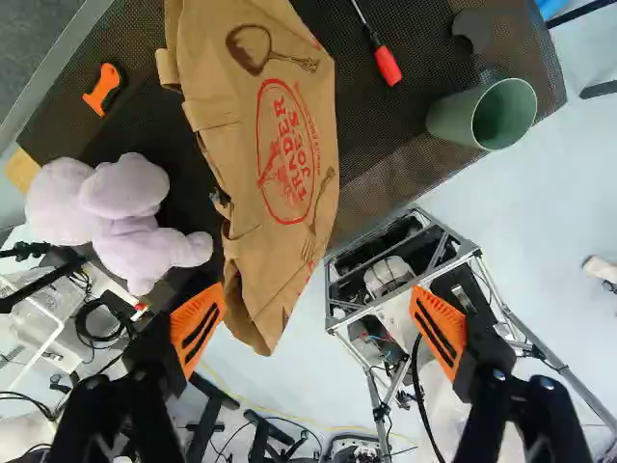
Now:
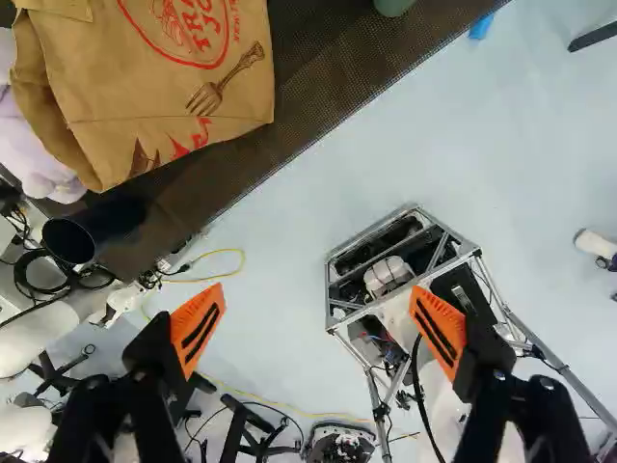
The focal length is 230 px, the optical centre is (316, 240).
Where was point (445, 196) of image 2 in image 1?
[461, 228]
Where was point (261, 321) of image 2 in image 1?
[285, 343]
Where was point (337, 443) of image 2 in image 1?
[356, 454]
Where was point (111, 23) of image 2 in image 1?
[266, 228]
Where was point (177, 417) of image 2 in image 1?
[207, 436]
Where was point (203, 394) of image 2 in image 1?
[228, 411]
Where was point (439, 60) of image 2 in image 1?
hidden
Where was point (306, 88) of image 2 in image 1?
[363, 189]
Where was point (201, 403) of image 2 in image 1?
[224, 419]
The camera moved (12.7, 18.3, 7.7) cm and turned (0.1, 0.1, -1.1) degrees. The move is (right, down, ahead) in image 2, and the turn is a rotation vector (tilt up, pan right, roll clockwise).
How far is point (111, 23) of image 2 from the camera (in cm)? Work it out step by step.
In image 1: (266, 228)
Lens distortion: too large to triangulate
Depth ≈ 19.7 cm
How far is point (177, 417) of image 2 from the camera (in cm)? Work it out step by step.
In image 1: (207, 436)
Lens distortion: small
With the camera's turn undone = (207, 436) rotated by (-0.1, -0.1, 1.1) degrees = (203, 435)
Parallax in x = 203 - 177 = 26 px
Pixels from centre = 203 - 316 = -113 px
Depth = (focal length · move right - pixels from centre · move ahead) / parallax = (230 · 12.7 - (-113) · 7.7) / 26 = (2921 - (-870.1)) / 26 = 3791.1 / 26 = 145.8 cm
